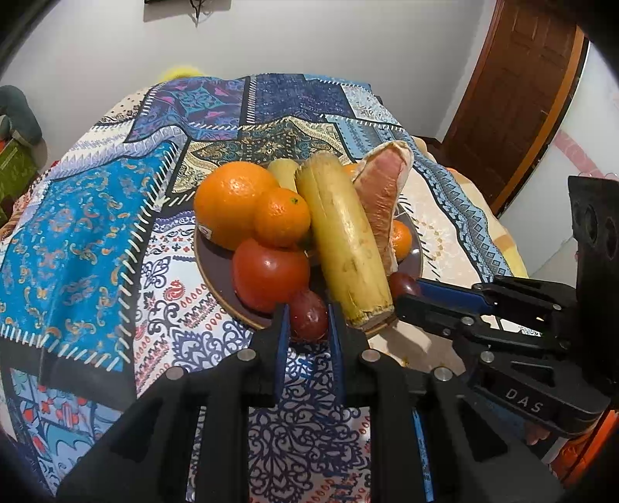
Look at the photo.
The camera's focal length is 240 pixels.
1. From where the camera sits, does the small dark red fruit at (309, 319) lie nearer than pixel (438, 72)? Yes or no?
Yes
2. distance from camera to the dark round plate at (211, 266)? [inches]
6in
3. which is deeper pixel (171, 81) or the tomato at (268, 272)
Pixel (171, 81)
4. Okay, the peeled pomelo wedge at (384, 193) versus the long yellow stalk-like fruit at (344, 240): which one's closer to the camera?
The long yellow stalk-like fruit
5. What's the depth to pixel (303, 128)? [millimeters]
339mm
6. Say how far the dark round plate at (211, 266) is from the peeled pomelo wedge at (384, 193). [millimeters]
129mm
